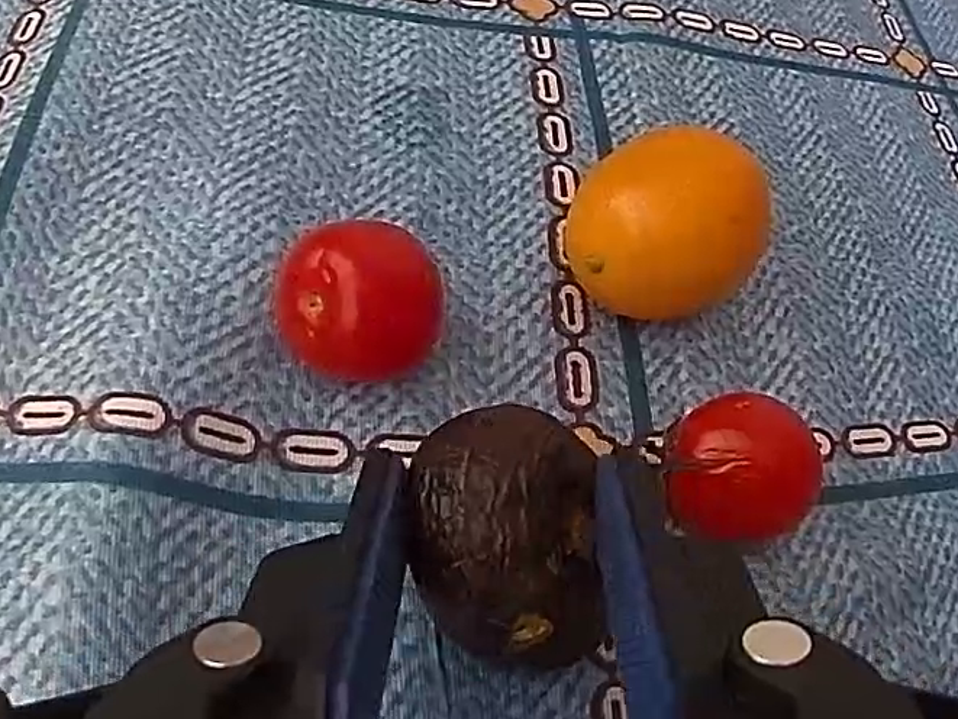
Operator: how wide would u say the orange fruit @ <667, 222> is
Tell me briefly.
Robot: The orange fruit @ <667, 222>: about 4 centimetres.
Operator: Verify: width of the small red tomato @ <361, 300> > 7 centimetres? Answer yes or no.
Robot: no
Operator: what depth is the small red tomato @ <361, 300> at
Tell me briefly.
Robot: About 14 centimetres from the camera.
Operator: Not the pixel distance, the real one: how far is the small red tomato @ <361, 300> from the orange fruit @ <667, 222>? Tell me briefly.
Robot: About 6 centimetres, straight-line.
